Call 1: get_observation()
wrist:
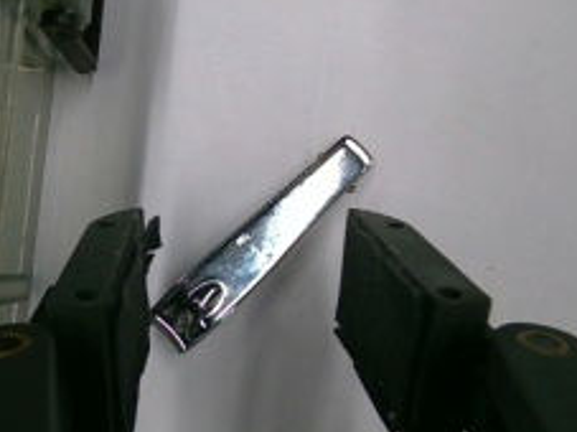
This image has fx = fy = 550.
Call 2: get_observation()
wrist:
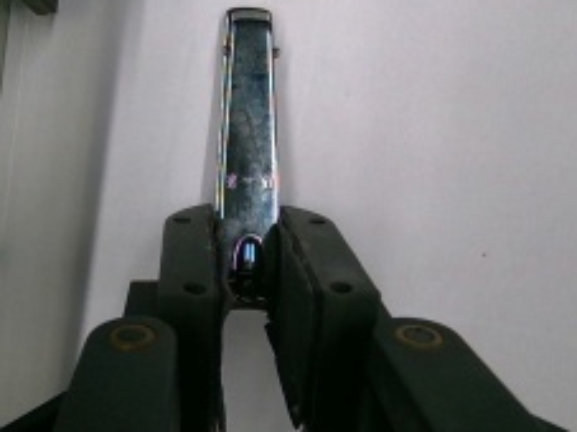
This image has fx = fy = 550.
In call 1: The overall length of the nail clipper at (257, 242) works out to 2.3 in.
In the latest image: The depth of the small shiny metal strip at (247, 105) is 3.6 in.
